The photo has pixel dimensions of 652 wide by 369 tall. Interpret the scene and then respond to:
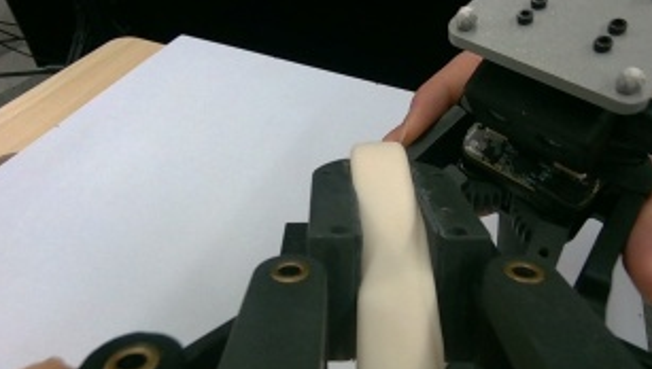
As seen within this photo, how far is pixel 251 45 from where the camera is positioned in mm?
1215

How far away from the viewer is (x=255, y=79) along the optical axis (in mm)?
498

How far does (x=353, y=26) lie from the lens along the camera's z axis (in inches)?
40.81

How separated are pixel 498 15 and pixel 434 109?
57mm

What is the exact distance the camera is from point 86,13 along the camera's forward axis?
1269 mm

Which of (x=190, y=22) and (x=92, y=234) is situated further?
(x=190, y=22)

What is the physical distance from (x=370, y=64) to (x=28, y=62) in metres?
1.35

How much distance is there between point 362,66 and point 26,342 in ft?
3.08

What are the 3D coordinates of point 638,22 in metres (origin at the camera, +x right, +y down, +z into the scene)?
(0.086, -0.045, 0.122)

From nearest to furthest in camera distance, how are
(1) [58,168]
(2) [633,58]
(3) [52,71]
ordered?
(2) [633,58], (1) [58,168], (3) [52,71]

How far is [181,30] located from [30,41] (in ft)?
1.41

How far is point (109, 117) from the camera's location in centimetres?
44.0

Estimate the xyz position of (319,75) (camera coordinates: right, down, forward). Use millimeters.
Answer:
(-7, -121, 508)

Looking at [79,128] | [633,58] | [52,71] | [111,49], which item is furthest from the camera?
[52,71]

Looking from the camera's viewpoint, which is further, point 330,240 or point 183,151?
point 183,151

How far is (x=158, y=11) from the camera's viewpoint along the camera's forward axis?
1280 mm

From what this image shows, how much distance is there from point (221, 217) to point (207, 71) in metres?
0.21

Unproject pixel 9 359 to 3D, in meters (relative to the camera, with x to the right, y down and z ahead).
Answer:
(-0.184, 0.102, 0.275)

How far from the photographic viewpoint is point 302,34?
111.8 cm

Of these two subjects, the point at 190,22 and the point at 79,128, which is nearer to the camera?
the point at 79,128

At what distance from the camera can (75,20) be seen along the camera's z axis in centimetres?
130.6

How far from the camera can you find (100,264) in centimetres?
32.4

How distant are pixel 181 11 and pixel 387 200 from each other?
130.4 cm
